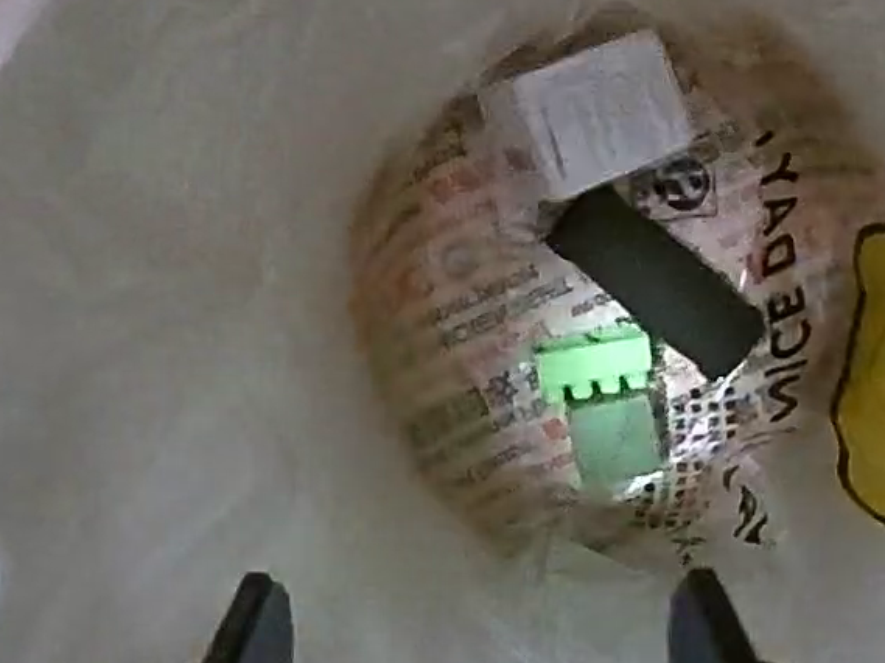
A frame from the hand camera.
Q: Does the white medicine box at (x=602, y=108) have to shift right or left so it's in the horizontal middle of the photo?
A: left
Q: Can you confirm whether the white medicine box at (x=602, y=108) is narrower than 0.03 metres? Yes or no?
A: no
